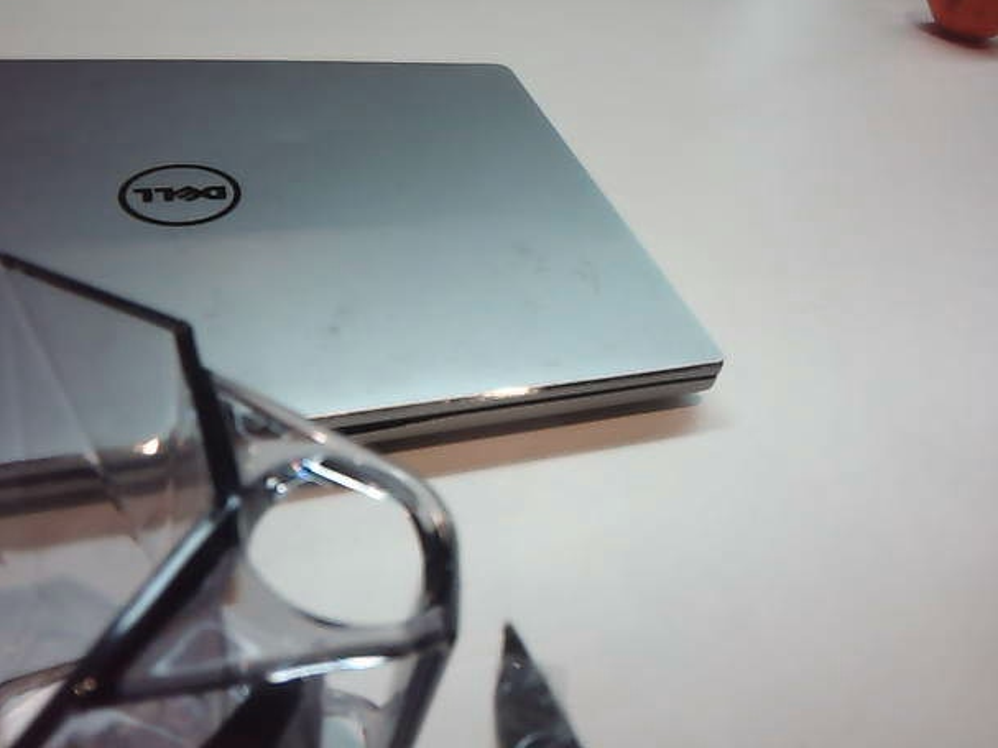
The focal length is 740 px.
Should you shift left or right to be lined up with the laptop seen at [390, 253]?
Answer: left
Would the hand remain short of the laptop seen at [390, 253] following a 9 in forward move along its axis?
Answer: no
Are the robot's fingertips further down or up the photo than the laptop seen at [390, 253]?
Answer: down
